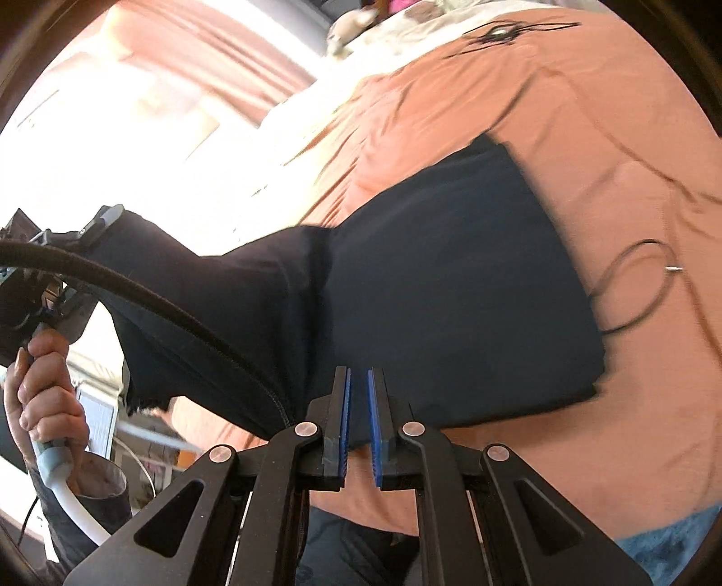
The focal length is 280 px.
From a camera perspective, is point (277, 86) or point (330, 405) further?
point (277, 86)

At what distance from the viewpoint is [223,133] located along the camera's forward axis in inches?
49.88

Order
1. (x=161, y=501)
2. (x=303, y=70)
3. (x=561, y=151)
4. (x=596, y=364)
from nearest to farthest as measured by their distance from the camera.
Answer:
(x=161, y=501)
(x=596, y=364)
(x=561, y=151)
(x=303, y=70)

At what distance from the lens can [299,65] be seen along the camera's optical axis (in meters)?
1.114

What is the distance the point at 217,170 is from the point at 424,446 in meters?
1.544

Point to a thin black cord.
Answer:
(650, 289)

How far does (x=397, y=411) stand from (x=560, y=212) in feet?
0.658

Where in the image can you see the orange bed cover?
(587,113)

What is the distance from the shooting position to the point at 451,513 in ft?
0.148

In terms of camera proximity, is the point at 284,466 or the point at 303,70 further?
the point at 303,70

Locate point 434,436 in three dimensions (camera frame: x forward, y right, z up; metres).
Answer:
(0.072, 0.022, -0.038)

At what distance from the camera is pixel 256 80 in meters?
1.191

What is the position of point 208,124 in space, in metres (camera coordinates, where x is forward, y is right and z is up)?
(1.227, -0.862, 1.025)

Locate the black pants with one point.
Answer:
[451,293]

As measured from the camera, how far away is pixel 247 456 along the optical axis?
6.7cm

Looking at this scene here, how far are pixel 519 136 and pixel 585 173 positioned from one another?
96 mm

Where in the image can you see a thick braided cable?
(158, 293)

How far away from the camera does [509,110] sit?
0.814ft

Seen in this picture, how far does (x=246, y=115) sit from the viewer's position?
140.0 cm

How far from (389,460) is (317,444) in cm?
2.1

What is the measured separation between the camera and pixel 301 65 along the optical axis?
1119 millimetres
